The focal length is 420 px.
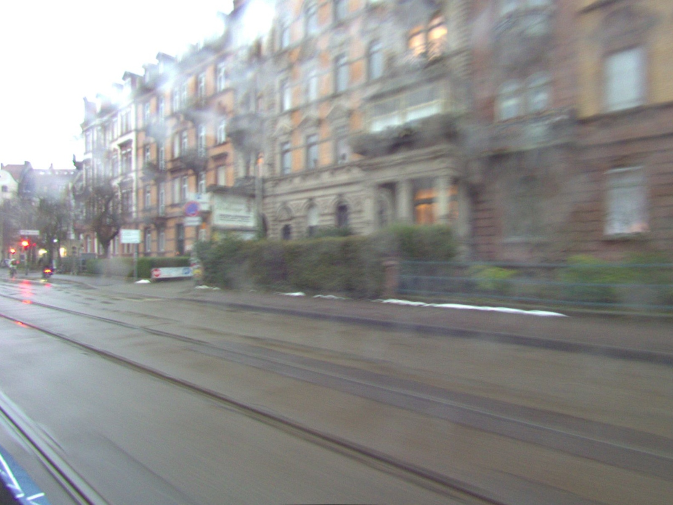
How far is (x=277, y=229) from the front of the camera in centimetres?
2512

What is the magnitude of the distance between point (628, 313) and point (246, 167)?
22954mm

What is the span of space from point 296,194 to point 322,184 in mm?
2087

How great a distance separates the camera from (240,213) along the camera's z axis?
20823mm

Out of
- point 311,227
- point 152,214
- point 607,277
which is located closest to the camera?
point 607,277

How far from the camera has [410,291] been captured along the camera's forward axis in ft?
43.2

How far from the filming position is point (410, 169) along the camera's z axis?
16886 millimetres

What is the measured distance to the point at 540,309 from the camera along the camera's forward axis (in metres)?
9.83

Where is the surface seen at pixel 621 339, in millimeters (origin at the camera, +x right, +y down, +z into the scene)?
(4863, 1440, 7206)

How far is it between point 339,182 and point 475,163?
769 centimetres

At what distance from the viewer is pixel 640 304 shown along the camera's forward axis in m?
10.3

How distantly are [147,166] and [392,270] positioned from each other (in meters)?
31.9

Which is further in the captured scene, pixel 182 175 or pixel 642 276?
pixel 182 175

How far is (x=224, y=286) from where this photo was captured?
18182 millimetres

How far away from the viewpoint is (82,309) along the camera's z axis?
12943 millimetres

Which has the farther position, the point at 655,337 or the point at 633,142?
the point at 633,142

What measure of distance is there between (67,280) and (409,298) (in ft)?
95.0

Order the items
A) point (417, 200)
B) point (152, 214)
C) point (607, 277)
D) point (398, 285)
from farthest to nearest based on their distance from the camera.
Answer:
1. point (152, 214)
2. point (417, 200)
3. point (398, 285)
4. point (607, 277)

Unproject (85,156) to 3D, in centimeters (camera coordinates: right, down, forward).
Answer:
(-2764, -1027, 4605)

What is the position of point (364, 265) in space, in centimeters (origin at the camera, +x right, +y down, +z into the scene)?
(87, 40, 1314)

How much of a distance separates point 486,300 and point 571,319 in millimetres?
2647

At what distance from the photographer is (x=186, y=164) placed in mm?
30563

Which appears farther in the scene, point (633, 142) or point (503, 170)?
point (503, 170)
